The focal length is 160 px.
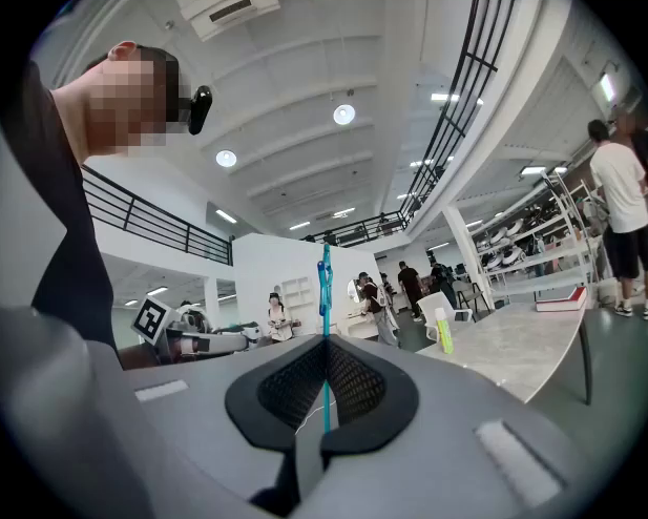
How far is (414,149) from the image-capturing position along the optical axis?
198.51 inches

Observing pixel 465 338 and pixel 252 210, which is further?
pixel 252 210

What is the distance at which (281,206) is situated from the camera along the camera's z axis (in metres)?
7.287

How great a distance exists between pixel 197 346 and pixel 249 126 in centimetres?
573.5

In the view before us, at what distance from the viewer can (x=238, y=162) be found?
467.4cm

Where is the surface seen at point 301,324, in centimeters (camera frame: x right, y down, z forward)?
(-53.4, 156.2, 366.3)

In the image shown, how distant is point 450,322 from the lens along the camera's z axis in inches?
68.24

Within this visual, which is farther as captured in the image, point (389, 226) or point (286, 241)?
point (389, 226)

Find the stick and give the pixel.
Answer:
(326, 298)

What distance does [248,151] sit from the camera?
14.531 feet

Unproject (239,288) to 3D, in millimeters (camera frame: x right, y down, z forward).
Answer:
(-2437, 840, 4269)

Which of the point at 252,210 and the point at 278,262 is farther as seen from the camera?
the point at 252,210

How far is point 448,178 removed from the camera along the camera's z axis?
2.304 meters

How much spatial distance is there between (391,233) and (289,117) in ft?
17.029

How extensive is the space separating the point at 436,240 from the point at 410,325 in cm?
399.5

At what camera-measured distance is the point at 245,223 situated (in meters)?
6.267

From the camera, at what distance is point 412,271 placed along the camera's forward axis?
3908mm

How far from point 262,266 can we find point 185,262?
194.3cm
